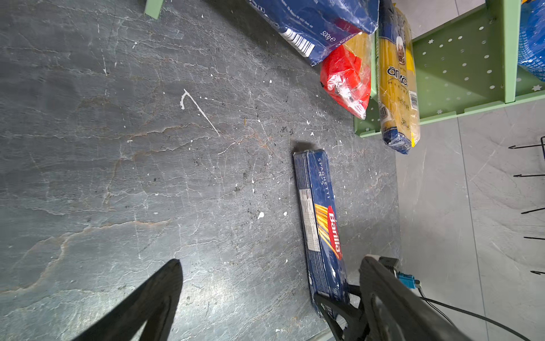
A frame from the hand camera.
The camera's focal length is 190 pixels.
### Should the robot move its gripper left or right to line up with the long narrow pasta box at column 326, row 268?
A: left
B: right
B

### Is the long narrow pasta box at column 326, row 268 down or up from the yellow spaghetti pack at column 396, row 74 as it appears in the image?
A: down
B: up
A

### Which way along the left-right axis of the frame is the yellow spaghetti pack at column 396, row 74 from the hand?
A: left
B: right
B

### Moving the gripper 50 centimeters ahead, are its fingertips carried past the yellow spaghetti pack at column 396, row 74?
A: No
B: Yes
B

